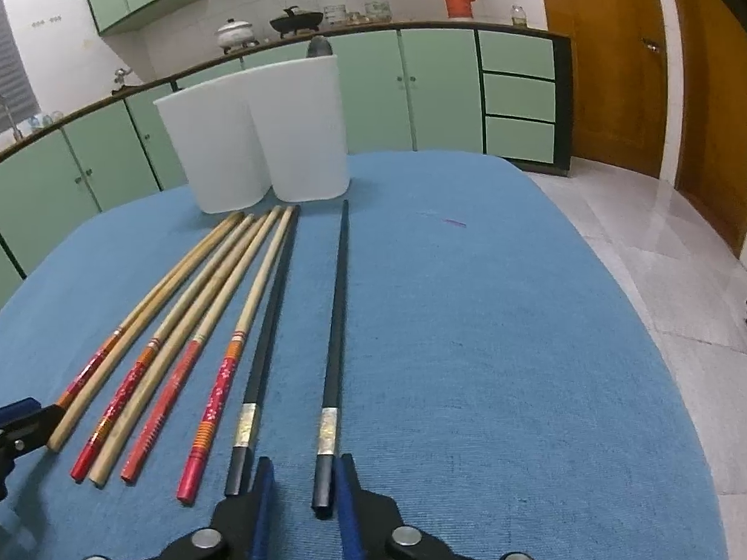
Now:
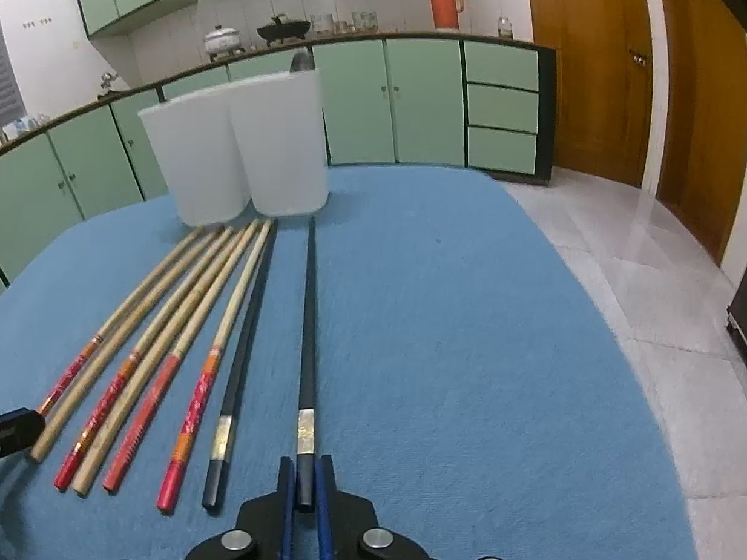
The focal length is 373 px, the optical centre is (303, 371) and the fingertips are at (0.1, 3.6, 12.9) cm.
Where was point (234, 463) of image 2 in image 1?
[258, 452]
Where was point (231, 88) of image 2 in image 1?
[248, 74]
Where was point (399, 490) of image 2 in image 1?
[423, 488]
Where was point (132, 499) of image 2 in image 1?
[151, 490]
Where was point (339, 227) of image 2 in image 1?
[360, 216]
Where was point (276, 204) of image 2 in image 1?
[297, 191]
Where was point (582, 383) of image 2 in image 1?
[605, 375]
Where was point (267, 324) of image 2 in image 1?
[292, 309]
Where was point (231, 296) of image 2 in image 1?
[253, 282]
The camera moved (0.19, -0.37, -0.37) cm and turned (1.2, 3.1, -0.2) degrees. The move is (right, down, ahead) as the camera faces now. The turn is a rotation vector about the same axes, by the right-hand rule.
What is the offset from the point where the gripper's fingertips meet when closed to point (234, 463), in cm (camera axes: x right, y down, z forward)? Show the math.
In image 1: (258, 452)
Lens distortion: small
Corrected for the turn = (258, 452) rotated by (-1.2, -3.1, 0.2) degrees = (237, 461)
Shift in x = 237 - 234 = 3 px, too small to triangulate
Depth by eye ~ 14.3 cm
Right of the camera = (x - centre x) * depth / focal length = (234 - 303) * 14.3 / 373 = -2.6 cm
Down from the camera = (y - centre y) * depth / focal length = (463 - 371) * 14.3 / 373 = 3.5 cm
From the fingertips = (right, down, depth) - fingertips = (-2.6, 3.5, 14.3) - (0.1, 3.6, 12.9) = (-2.7, -0.1, 1.4) cm
Between the fingers? maybe
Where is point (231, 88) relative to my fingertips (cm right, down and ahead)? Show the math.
In image 1: (248, 74)
Lens distortion: too large to triangulate
Depth by eye ~ 21.3 cm
Right of the camera ~ -5.4 cm
Down from the camera ~ -21.0 cm
From the fingertips = (right, down, depth) - fingertips = (-5.4, -21.0, 21.3) - (0.1, 3.6, 12.9) = (-5.5, -24.6, 8.4) cm
Between the fingers? no
